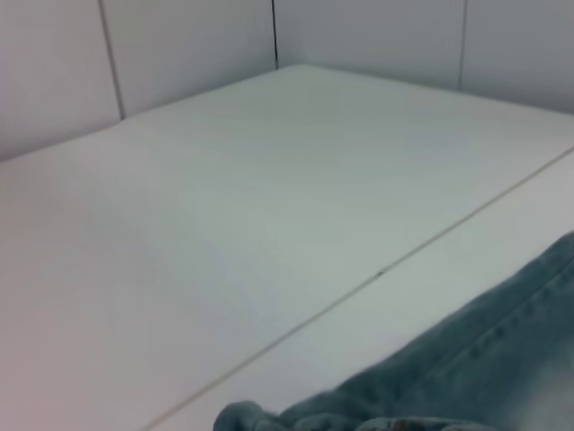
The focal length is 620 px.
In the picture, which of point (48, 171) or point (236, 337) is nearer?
point (236, 337)

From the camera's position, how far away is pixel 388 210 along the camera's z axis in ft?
2.220

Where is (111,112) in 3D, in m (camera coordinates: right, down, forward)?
(-0.280, -0.165, 0.987)

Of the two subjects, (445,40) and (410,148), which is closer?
(410,148)

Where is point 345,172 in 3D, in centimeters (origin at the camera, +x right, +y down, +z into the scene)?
(7.3, -5.4, 77.3)

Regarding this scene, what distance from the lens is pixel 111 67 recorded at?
967 mm

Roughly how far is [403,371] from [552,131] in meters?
0.531

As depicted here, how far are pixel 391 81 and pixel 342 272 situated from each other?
0.615 meters

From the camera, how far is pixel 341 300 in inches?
21.09

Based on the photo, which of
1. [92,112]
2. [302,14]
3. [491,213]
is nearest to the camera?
[491,213]

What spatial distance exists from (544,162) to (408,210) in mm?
207

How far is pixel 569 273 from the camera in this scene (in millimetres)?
545

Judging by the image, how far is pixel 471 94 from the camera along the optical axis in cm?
101.4

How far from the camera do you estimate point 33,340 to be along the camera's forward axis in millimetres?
511

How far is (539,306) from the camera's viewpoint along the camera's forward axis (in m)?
0.510

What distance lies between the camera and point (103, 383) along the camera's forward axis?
46.0 cm

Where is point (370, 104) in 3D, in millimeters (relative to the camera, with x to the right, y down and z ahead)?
(133, -178, 1001)

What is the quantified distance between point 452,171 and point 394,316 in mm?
301

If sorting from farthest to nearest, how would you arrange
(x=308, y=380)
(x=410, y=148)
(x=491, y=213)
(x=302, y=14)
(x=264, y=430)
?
(x=302, y=14) > (x=410, y=148) > (x=491, y=213) > (x=308, y=380) > (x=264, y=430)

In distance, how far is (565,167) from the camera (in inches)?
29.42

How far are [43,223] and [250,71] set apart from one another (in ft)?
1.986

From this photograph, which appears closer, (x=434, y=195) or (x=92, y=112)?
(x=434, y=195)

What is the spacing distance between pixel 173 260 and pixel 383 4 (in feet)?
2.176
